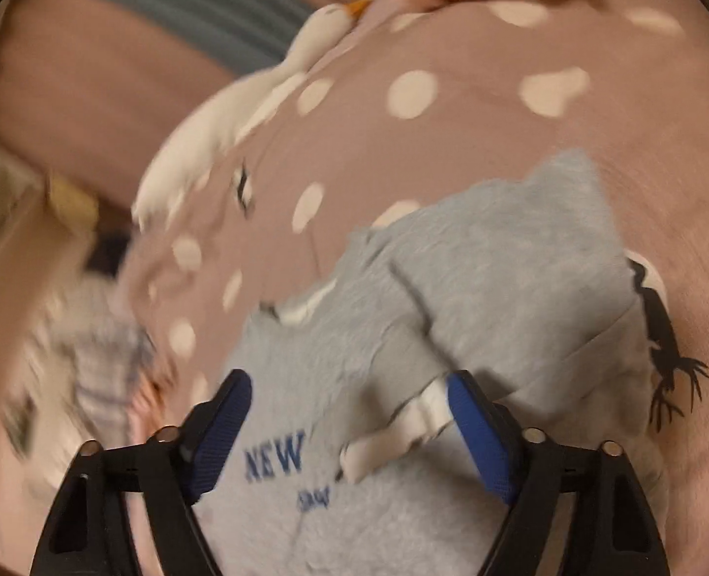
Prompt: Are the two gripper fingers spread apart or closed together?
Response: The gripper fingers are spread apart.

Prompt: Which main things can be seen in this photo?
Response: A grey garment with blue lettering, a pinkish patterned bed cover, a white plush-looking object and two blue-padded gripper fingers are in view.

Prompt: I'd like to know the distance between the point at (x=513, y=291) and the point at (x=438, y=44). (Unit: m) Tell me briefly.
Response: ~0.341 m

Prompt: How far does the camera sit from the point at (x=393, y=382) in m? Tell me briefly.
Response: The depth is 0.168 m.

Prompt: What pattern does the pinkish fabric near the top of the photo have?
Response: Pale spots and dark animal-like shapes

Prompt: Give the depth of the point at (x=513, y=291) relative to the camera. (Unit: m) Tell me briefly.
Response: I'd say 0.144 m.

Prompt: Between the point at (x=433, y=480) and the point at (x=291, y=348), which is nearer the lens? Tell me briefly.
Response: The closer one is the point at (x=433, y=480).

